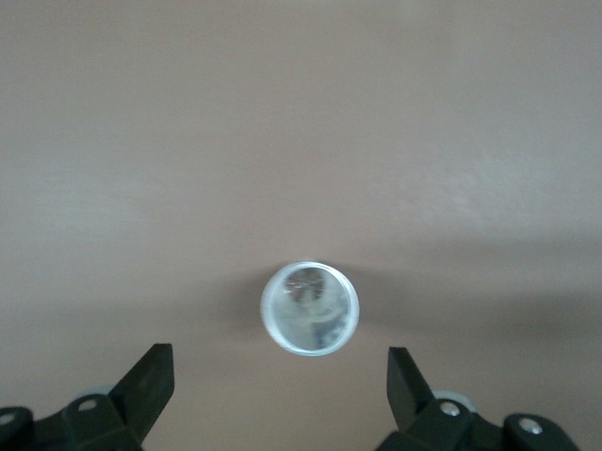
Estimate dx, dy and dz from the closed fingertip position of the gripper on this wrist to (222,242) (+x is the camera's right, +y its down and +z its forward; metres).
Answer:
(-0.104, -0.044, 0.349)

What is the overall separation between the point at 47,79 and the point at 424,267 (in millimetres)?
603

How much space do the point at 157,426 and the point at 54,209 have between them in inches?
13.29

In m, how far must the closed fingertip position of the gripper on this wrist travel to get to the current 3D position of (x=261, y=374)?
0.373

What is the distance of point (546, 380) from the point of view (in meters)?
0.510

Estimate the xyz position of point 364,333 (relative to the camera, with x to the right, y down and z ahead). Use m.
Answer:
(0.085, 0.145, 0.510)

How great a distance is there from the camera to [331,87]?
0.523m

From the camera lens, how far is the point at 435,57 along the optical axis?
52.6 centimetres

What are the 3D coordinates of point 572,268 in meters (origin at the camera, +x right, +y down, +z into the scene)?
(0.383, 0.055, 0.516)

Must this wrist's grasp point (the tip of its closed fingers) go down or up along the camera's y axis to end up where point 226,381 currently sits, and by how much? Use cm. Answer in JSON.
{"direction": "down", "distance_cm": 14.9}

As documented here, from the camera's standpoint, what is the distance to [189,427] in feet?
1.651

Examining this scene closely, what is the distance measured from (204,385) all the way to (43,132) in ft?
1.399

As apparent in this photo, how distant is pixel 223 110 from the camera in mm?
521

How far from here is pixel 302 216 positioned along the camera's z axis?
51.6 centimetres

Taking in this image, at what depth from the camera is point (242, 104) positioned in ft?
1.710

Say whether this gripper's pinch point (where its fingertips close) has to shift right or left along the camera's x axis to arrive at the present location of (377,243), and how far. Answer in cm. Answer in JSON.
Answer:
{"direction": "right", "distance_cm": 11.4}

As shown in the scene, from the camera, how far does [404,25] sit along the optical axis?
1.728ft

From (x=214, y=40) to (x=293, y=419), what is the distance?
0.550 meters

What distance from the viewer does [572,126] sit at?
0.523 meters

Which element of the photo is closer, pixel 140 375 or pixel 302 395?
pixel 140 375

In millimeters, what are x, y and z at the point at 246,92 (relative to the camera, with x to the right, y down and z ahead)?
(-82, -197, 522)

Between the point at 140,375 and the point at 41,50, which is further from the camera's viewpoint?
the point at 41,50

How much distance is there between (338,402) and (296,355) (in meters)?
0.087

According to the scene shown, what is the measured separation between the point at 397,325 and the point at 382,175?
0.700ft
